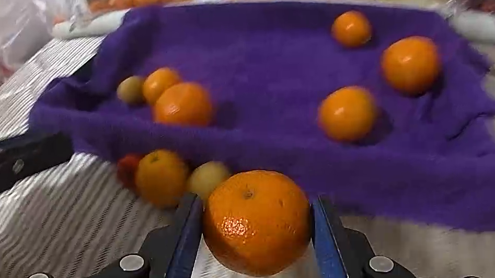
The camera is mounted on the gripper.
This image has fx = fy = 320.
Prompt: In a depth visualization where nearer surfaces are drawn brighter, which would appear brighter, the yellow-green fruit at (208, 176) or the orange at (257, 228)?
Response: the orange

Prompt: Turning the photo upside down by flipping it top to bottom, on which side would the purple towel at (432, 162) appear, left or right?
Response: right

